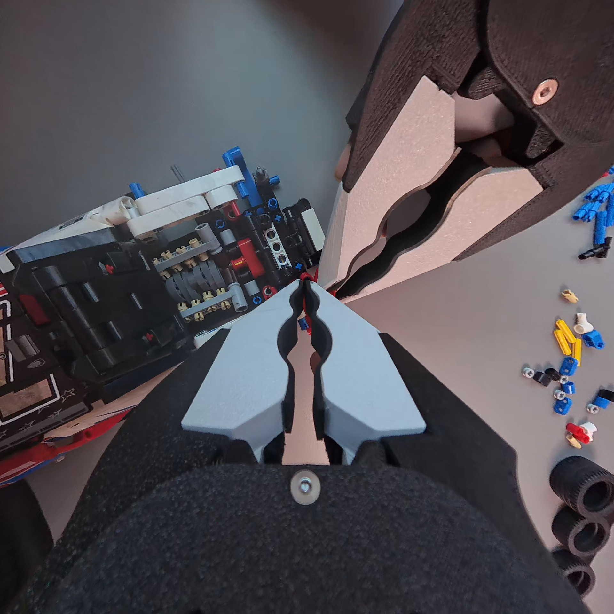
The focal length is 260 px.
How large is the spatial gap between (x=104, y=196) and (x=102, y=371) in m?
0.122

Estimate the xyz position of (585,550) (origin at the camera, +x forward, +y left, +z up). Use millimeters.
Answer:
(230, -249, -218)

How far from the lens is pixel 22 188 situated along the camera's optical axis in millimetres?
157

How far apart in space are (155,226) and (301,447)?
7.20 inches

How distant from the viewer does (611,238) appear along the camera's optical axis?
20.1 cm

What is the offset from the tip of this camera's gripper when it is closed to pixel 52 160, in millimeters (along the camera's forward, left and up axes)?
(4, 155, 75)

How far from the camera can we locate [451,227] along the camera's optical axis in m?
0.110

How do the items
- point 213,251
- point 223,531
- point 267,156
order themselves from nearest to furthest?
point 223,531, point 213,251, point 267,156

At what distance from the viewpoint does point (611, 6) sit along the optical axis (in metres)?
0.064

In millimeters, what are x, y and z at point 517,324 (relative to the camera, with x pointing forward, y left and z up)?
(205, -168, -14)

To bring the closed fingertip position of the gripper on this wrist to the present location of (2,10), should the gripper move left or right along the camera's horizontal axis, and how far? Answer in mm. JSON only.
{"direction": "left", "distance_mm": 169}

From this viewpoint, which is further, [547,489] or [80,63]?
[547,489]

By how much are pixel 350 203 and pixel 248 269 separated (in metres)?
0.072

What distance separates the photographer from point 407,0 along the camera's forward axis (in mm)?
71

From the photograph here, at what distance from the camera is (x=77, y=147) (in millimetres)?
157

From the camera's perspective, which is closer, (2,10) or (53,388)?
(53,388)

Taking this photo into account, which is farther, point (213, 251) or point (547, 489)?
point (547, 489)

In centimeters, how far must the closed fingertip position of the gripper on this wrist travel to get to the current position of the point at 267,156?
8.9

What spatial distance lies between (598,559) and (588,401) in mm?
175

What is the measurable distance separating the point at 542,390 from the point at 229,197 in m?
0.283

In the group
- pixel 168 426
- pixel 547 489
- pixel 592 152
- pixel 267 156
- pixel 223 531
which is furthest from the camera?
pixel 547 489

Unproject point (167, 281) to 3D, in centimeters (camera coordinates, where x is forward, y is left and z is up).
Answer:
(13.9, 7.5, 1.4)

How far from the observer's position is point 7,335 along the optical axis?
3.97 inches

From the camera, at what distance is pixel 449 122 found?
0.086 metres

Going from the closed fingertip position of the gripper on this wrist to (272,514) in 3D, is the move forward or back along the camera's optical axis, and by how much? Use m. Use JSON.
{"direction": "back", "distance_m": 0.107}

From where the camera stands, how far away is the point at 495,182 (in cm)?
9.7

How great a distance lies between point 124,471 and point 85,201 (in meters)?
0.178
